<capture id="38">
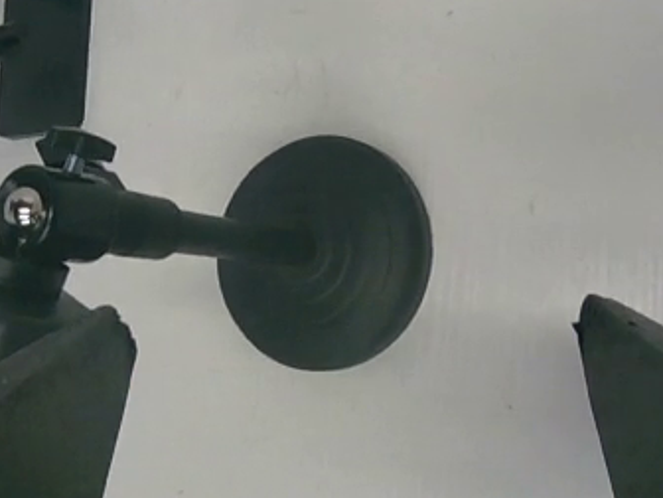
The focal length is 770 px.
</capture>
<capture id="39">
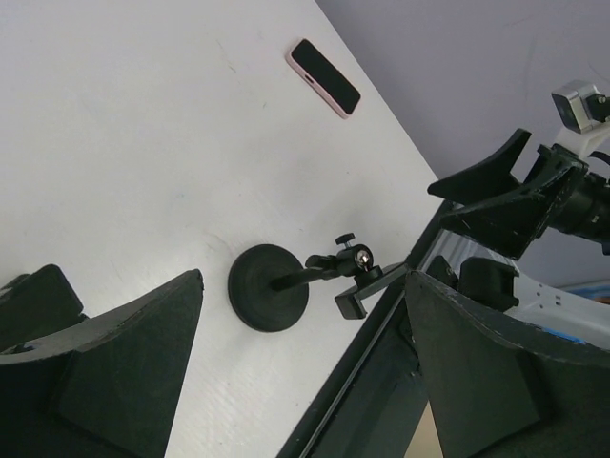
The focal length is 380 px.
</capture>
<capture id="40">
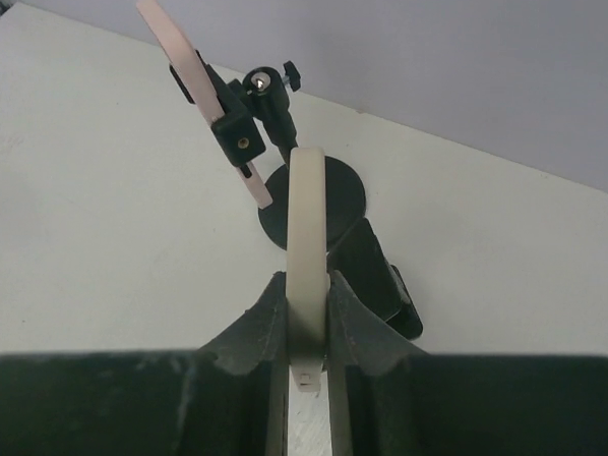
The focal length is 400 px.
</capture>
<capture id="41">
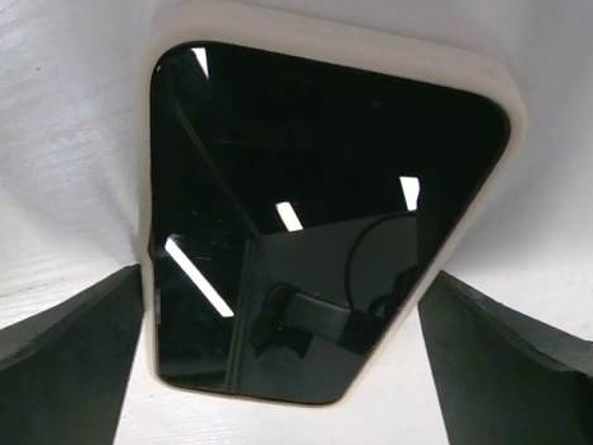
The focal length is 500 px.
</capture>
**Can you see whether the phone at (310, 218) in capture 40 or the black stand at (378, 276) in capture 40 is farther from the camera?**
The black stand.

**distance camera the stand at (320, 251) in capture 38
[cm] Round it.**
Approx. 36cm.

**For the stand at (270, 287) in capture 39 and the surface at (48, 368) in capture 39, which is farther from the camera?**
The stand at (270, 287) in capture 39.

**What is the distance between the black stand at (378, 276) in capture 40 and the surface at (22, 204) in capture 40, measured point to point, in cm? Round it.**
Approx. 48cm.

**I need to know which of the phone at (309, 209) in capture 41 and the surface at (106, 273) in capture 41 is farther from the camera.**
The surface at (106, 273) in capture 41.

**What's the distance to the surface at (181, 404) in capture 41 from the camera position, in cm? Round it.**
Approx. 23cm.

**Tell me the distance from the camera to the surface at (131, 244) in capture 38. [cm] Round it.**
Approx. 24cm.

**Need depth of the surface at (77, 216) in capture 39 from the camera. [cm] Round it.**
Approx. 37cm.

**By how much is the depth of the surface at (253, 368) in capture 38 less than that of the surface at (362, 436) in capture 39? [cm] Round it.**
11cm.

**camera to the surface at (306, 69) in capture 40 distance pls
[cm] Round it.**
Approx. 45cm.

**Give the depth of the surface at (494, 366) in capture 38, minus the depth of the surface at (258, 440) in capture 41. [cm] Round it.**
7cm.

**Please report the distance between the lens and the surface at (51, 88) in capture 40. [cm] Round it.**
Approx. 59cm.

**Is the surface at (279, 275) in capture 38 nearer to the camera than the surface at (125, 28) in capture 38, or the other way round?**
The surface at (279, 275) in capture 38.

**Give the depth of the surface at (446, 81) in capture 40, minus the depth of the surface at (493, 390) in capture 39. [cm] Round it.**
28cm.

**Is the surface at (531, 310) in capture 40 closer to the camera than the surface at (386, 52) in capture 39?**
Yes.

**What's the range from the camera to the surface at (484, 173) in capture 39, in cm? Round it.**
Approx. 43cm.

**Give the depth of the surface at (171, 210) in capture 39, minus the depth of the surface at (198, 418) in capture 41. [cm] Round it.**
19cm.

